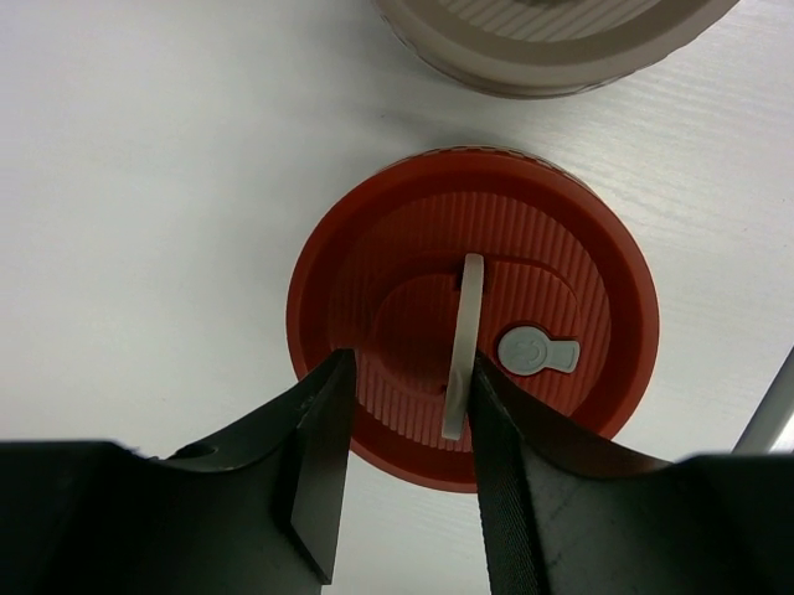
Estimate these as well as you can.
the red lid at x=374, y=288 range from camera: 15 cm
